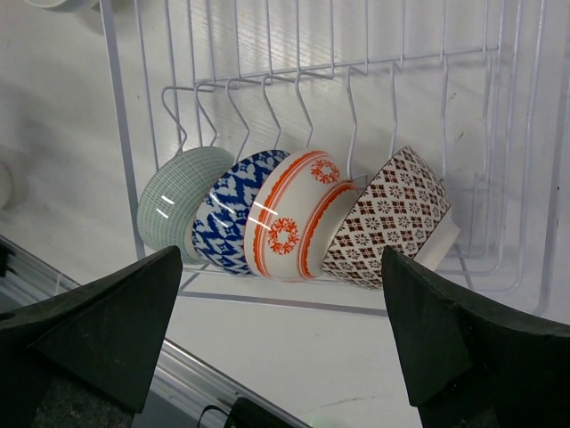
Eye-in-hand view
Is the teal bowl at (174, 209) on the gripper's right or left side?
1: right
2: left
2
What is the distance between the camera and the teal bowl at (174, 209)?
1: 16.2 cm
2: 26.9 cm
2
